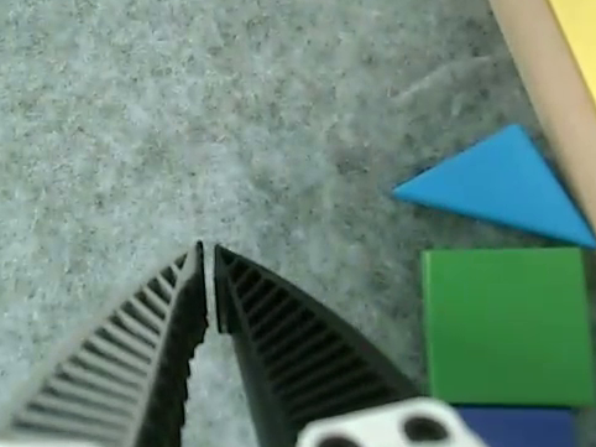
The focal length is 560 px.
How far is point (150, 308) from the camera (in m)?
0.10
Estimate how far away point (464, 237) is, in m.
0.14
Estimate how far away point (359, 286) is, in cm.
14.4
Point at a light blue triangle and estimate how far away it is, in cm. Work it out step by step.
Pixel: (500, 191)
Edges: (494, 222), (519, 125)
Size in pixels = √((519 - 494)² + (222 - 125)²) = 100 px
Physical size ≈ 2.4 cm
Distance from the camera = focal length × physical size / size in pixels = 560 × 2.4 / 100 = 13.4 cm
